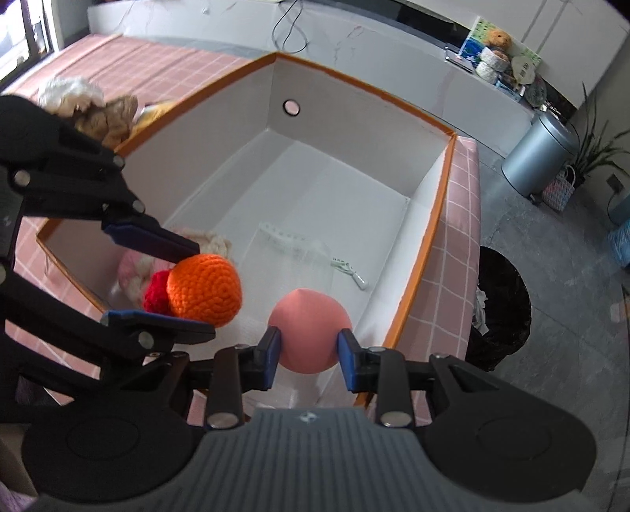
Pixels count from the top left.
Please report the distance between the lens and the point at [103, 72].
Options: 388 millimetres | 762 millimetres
388 millimetres
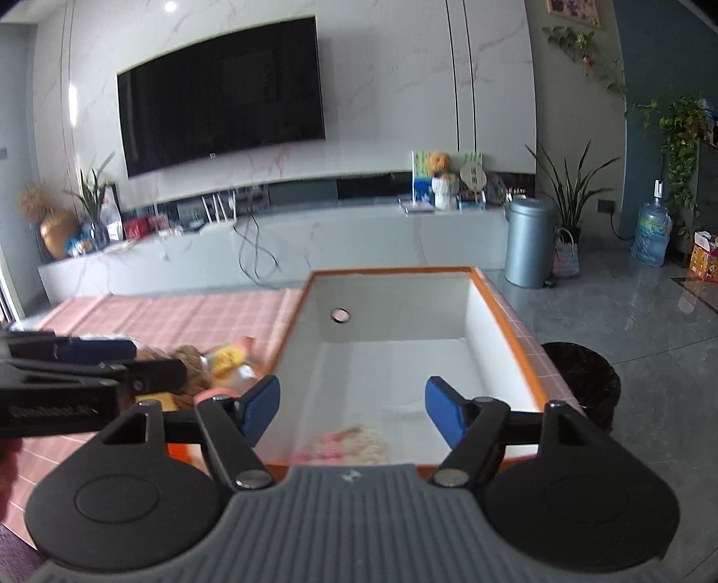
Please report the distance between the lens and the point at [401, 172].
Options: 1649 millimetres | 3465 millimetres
1649 millimetres
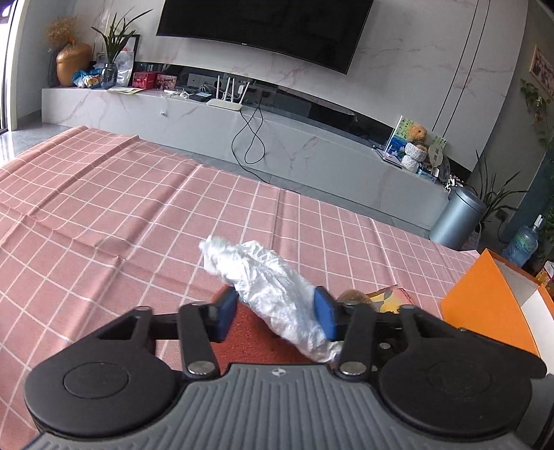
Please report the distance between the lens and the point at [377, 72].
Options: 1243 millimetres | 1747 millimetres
1243 millimetres
